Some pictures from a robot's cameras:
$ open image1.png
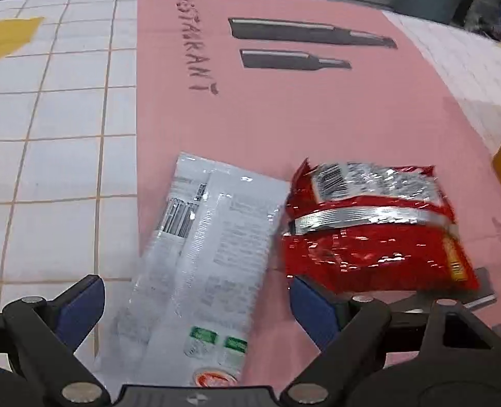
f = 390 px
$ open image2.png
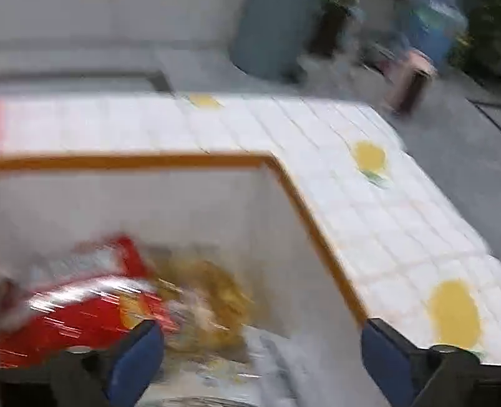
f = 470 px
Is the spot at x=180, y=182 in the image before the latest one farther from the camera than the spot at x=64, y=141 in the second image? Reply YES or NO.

NO.

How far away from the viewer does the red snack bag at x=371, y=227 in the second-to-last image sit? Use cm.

~18.4 centimetres.

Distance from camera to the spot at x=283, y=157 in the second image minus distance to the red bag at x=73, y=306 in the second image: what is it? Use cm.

~26.3 centimetres.

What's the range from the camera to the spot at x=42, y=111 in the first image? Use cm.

~22.0 centimetres.

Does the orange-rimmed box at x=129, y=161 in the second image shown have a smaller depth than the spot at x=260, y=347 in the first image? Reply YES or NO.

NO.

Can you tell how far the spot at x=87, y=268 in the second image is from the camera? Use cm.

~28.3 centimetres.

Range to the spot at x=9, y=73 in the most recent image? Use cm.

~120.4 centimetres.

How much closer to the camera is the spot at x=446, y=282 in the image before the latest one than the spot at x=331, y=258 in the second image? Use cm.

7.6 centimetres.

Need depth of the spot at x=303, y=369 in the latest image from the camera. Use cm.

~29.5 centimetres.

